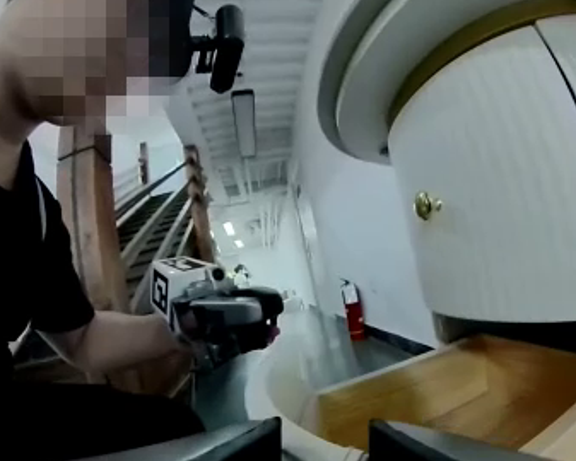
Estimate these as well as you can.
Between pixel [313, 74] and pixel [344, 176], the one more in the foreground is pixel [344, 176].
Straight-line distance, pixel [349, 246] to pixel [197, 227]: 1.9 m.
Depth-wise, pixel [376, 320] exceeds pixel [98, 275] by 1.0 m.
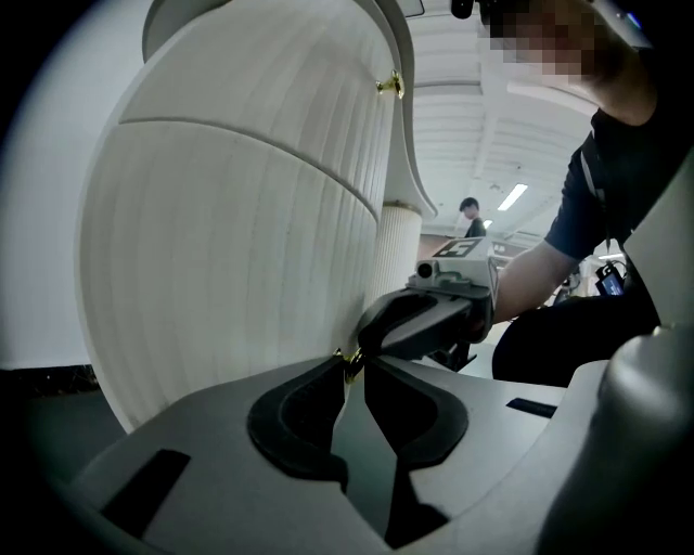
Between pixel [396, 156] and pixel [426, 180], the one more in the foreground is pixel [396, 156].
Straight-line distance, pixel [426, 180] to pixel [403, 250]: 3.2 m.
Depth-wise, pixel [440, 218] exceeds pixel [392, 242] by 3.8 m.
